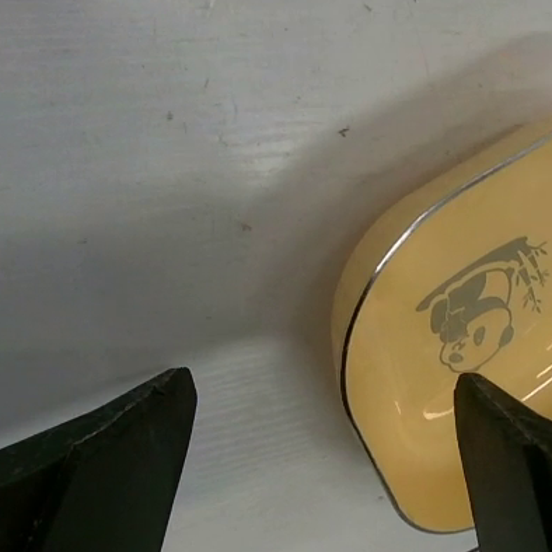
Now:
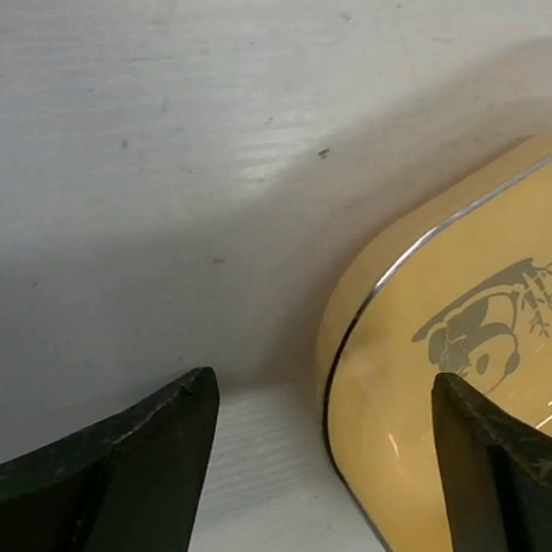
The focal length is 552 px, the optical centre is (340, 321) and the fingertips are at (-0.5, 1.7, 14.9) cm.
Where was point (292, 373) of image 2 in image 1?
[308, 336]
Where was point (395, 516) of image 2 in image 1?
[398, 475]
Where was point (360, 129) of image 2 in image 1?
[377, 111]
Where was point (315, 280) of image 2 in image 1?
[332, 248]
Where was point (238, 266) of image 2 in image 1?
[264, 232]
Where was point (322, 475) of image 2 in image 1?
[330, 435]
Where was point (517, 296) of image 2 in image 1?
[512, 272]
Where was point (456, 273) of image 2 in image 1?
[457, 248]
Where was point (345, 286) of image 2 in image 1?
[359, 254]
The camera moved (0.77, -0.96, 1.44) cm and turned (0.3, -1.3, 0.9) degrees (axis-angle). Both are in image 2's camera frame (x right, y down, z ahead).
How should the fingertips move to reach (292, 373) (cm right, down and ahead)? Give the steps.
Same point in image 1: (308, 336)
Lens distortion: small
Corrected for the turn = (308, 336) rotated by (-0.3, 1.3, -0.9) degrees = (321, 339)
Shift in y = 339 − 373 = -34 px
Pixels from centre = 339 − 321 = 18 px
Depth = (focal length × move down − pixels from centre × move ahead) ÷ shift = (552 × (-0.96) − 18 × 1.44) ÷ (-34) = (-529.92 − 25.92) ÷ (-34) = -555.84 ÷ (-34) = 16.3 cm
Right of the camera = (x − centre x) × depth ÷ focal length = (292 − 340) × 16.3 ÷ 552 = -1.4 cm
Down from the camera = (y − centre y) × depth ÷ focal length = (373 − 321) × 16.3 ÷ 552 = 1.5 cm
From the fingertips = (right, down, depth) − fingertips = (-1.4, 1.5, 16.3) − (-0.5, 1.7, 14.9) = (-0.9, -0.2, 1.4) cm
Between the fingers? maybe
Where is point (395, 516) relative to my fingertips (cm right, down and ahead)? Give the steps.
Same point in image 1: (398, 475)
Lens distortion: small
Corrected for the turn = (398, 475) rotated by (-0.3, 1.3, -0.9) degrees = (413, 478)
Shift in y = 478 − 516 = -38 px
Pixels from centre = 478 − 321 = 157 px
Depth = (focal length × move down − pixels from centre × move ahead) ÷ shift = (552 × (-0.96) − 157 × 1.44) ÷ (-38) = (-529.92 − 226.08) ÷ (-38) = -756 ÷ (-38) = 19.9 cm
Right of the camera = (x − centre x) × depth ÷ focal length = (395 − 340) × 19.9 ÷ 552 = 2.0 cm
Down from the camera = (y − centre y) × depth ÷ focal length = (516 − 321) × 19.9 ÷ 552 = 7.0 cm
From the fingertips = (right, down, depth) − fingertips = (2.0, 7.0, 19.9) − (-0.5, 1.7, 14.9) = (2.5, 5.3, 5.0) cm
Between the fingers? no
